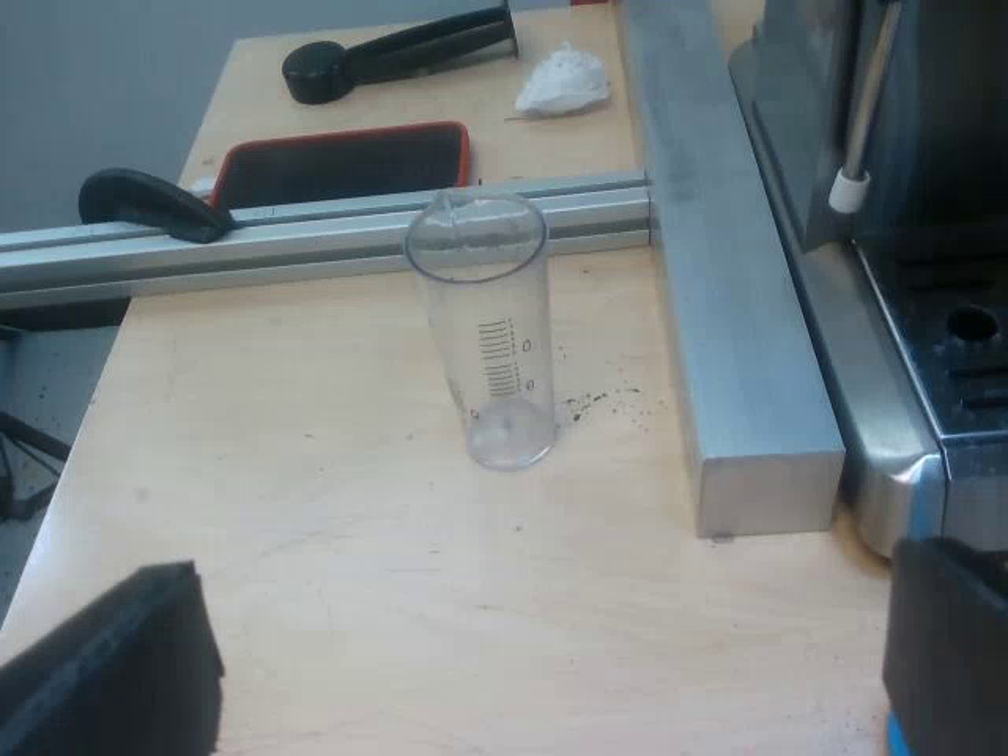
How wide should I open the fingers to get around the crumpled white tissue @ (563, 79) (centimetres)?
I'd say 5.2 centimetres.
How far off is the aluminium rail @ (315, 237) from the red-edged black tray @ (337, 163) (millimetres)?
It comes to 82 millimetres.
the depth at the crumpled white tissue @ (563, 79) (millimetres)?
Somewhere near 580 millimetres.
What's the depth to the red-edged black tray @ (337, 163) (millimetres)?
Roughly 554 millimetres from the viewpoint.
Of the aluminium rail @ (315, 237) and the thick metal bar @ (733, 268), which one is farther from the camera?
Looks like the aluminium rail.
